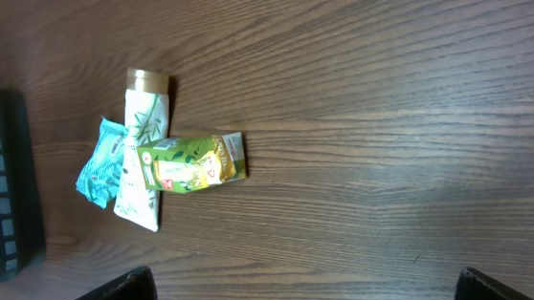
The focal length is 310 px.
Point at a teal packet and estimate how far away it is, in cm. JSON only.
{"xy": [100, 173], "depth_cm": 43.2}
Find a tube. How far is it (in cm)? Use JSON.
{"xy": [137, 204], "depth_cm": 42.2}
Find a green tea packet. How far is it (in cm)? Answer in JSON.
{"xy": [188, 163], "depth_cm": 34.3}
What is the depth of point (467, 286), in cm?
8.7
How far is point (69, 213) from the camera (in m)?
0.524
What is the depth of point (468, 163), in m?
0.270
